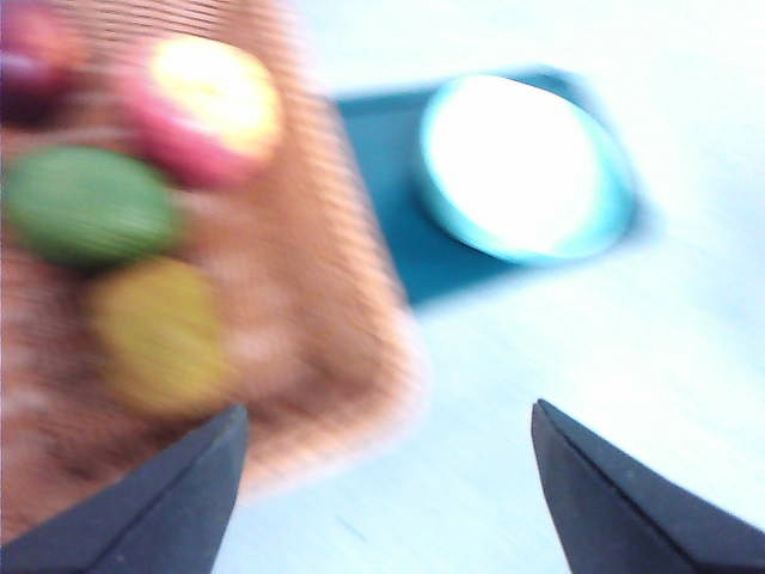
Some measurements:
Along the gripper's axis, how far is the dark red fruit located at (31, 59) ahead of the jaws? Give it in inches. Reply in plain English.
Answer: For the fingertips to be even with the dark red fruit located at (31, 59), the arm must advance 6.4 in.
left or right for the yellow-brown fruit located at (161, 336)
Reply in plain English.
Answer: To bring the tool in line with the yellow-brown fruit located at (161, 336), nudge it left.
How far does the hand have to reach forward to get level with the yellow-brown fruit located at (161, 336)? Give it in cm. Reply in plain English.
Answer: Along the gripper's pointing direction, the yellow-brown fruit located at (161, 336) lies ahead of the fingertips by 10.3 cm.
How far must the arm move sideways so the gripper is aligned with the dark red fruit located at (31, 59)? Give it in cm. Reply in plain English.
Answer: Taken left-right from the claw, the dark red fruit located at (31, 59) is located 16.5 cm left.
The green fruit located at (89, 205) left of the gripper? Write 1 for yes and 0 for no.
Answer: 1
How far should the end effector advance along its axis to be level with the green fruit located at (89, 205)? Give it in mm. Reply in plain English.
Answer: Counting only the direction the gripper points, the green fruit located at (89, 205) is ahead of the jaw tips by 128 mm.
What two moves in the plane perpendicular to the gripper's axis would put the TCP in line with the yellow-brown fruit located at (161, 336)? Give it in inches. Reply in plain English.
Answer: In the end effector's frame, pointing the fingers straight at the yellow-brown fruit located at (161, 336) calls for a shift of 3.9 in left and 1.1 in down.
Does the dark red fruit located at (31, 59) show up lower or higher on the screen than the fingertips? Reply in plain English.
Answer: The dark red fruit located at (31, 59) is higher in the shot.
